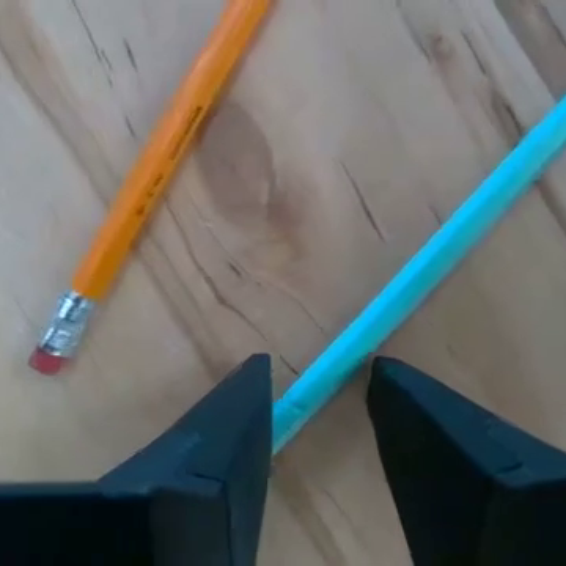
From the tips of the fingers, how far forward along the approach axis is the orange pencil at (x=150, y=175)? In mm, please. ~5 millimetres
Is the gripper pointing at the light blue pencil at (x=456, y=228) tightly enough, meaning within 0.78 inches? no
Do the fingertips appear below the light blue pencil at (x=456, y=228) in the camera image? yes
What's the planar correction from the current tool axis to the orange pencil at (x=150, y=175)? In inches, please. 1.4 inches to the left, 1.6 inches up
